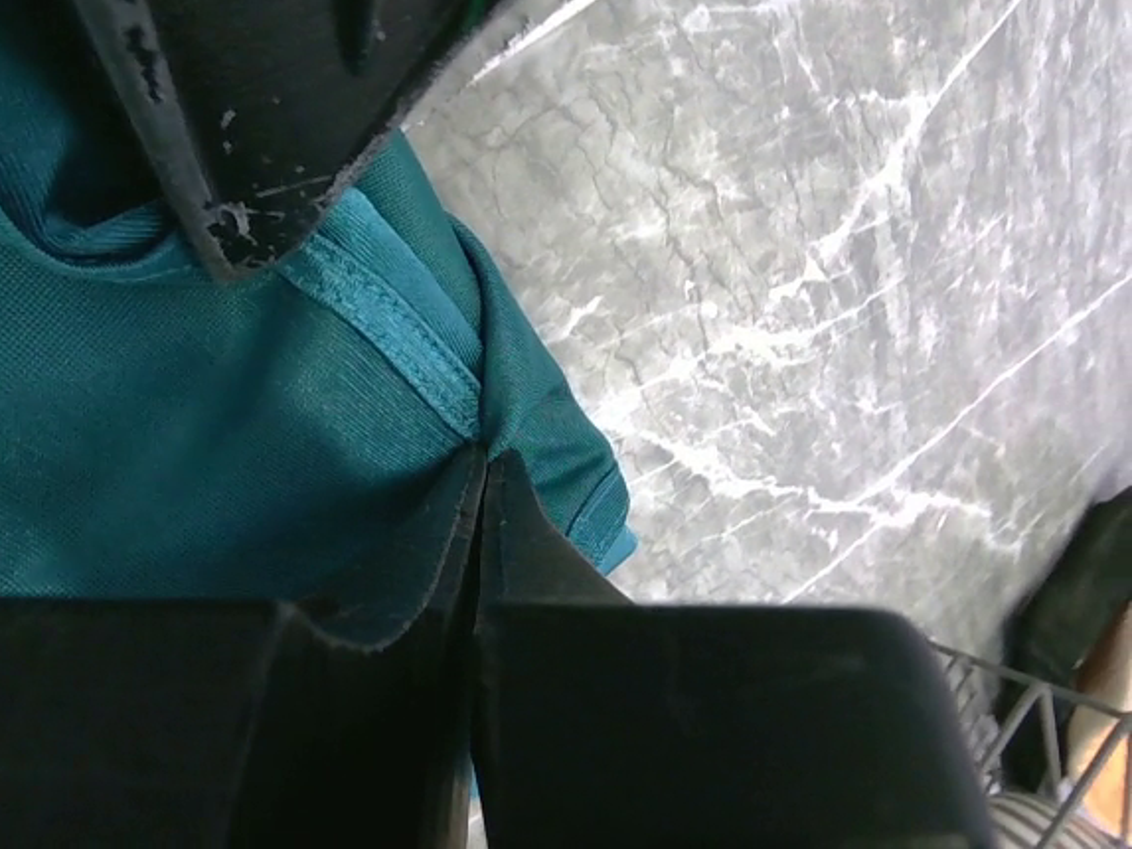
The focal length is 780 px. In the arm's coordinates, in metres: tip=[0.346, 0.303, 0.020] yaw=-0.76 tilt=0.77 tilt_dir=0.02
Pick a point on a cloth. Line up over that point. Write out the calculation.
Cloth: pixel (101, 423)
Going straight down, the gripper lands at: (463, 450)
Gap right in the picture ≈ -0.063 m
Gap up in the picture ≈ 0.028 m
Picture right, in the arm's axes = (cos(yaw), sin(yaw)) = (cos(-0.76), sin(-0.76)) = (0.725, -0.689)
Picture up, in the arm's axes = (-sin(yaw), cos(yaw)) = (0.689, 0.725)
Move = gap right × picture right + gap up × picture up = -0.063 × (0.725, -0.689) + 0.028 × (0.689, 0.725) = (-0.026, 0.064) m
New position = tip + move = (0.346, 0.303) + (-0.026, 0.064) = (0.320, 0.367) m
Length of the move = √((-0.026)² + 0.064²) = 0.069 m
Lined up to begin with (within 0.02 m)? 0.069 ≥ 0.02, so no
